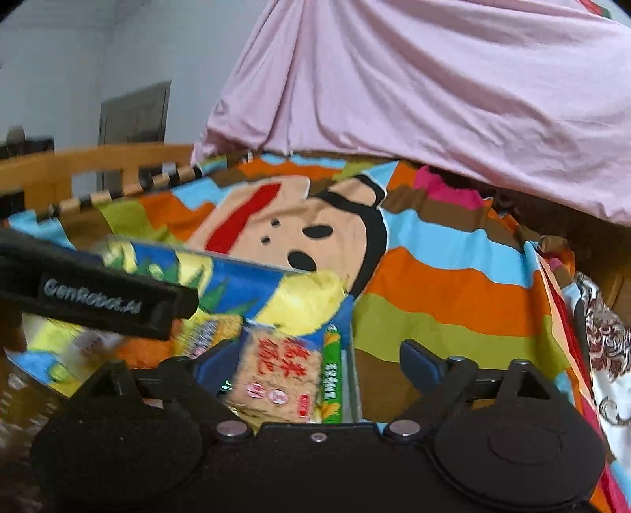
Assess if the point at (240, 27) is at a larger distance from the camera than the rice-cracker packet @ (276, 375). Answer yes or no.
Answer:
Yes.
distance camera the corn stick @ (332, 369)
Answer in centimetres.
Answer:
Looks like 25.4 centimetres.
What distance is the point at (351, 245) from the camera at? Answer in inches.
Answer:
It's 17.0 inches away.
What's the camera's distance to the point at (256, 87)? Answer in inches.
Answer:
28.9 inches or so.
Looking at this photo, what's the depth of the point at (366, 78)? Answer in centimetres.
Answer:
I'd estimate 62.1 centimetres.
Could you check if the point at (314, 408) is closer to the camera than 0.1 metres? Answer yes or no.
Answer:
No.
